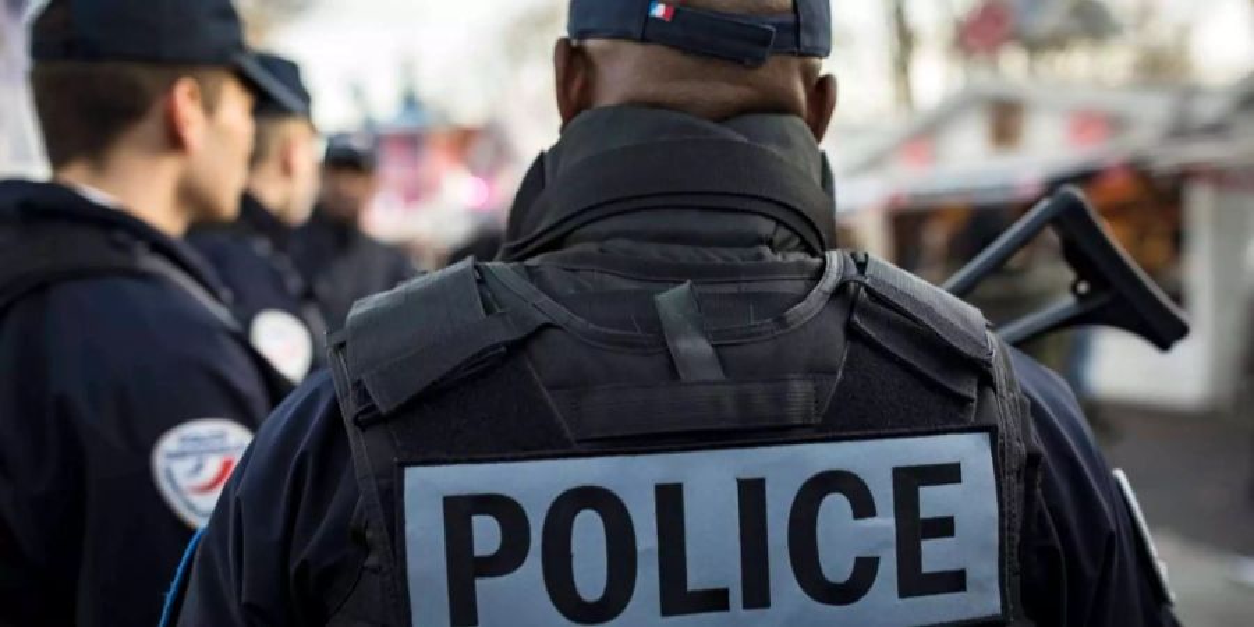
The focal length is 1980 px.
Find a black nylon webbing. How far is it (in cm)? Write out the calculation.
Location: (693, 407)
Edge pixels: (559, 413), (826, 401)
Size in the image = sqrt((826 - 559)^2 + (413 - 401)^2) = 267 px
Real size: about 15.6 cm
Depth = focal length * real size / size in the image = 1980 * 15.6 / 267 = 115.7 cm
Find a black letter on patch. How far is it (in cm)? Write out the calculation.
Location: (810, 538)
Edge pixels: (826, 473), (831, 604)
Size in the image = sqrt((831 - 826)^2 + (604 - 473)^2) = 131 px
Real size: about 7.7 cm
Depth = focal length * real size / size in the image = 1980 * 7.7 / 131 = 116.4 cm
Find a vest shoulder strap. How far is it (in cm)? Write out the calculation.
Location: (427, 335)
Edge pixels: (332, 368), (524, 304)
Size in the image = sqrt((524 - 332)^2 + (368 - 304)^2) = 202 px
Real size: about 12.0 cm
Depth = focal length * real size / size in the image = 1980 * 12.0 / 202 = 117.6 cm
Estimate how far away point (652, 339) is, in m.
1.168
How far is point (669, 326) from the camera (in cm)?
116.7
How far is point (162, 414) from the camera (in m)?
1.454
